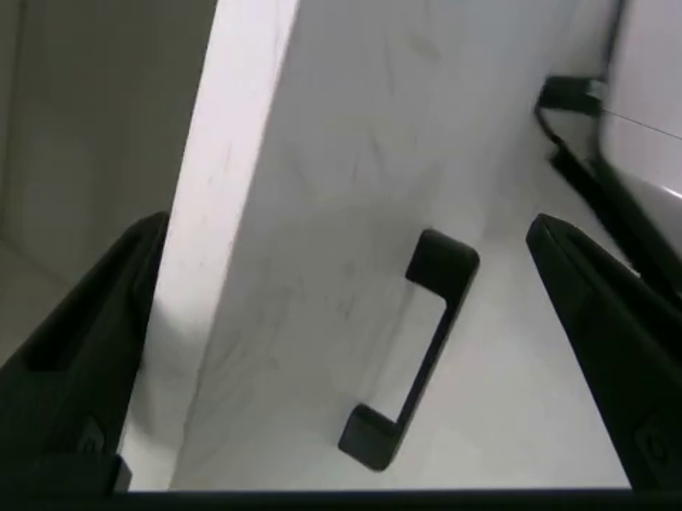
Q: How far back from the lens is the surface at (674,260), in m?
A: 0.320 m.
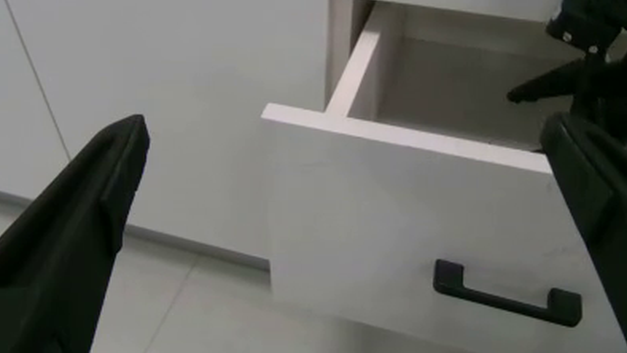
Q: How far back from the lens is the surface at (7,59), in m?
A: 0.642 m.
